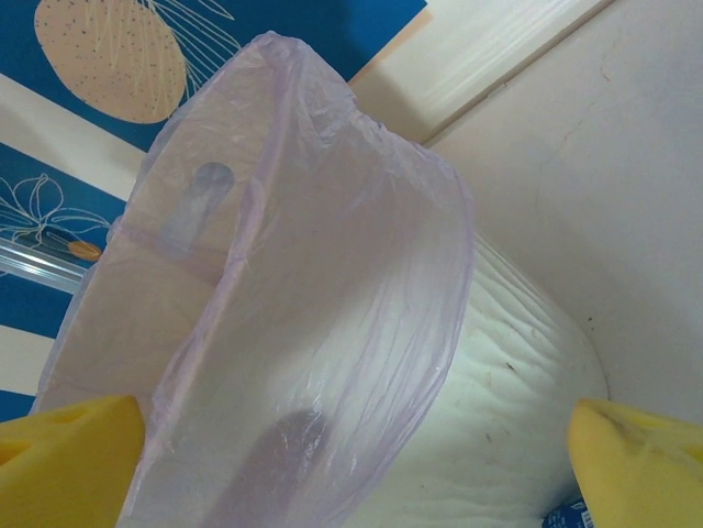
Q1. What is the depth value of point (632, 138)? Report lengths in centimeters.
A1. 36.7 centimeters

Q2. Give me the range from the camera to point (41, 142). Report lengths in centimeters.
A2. 61.9 centimeters

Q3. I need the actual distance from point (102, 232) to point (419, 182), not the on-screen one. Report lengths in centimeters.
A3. 78.2 centimeters

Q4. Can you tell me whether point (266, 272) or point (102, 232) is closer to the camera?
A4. point (266, 272)

